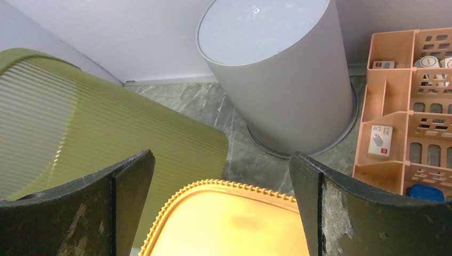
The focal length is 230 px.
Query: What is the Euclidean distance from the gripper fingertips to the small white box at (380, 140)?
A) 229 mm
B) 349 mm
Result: B) 349 mm
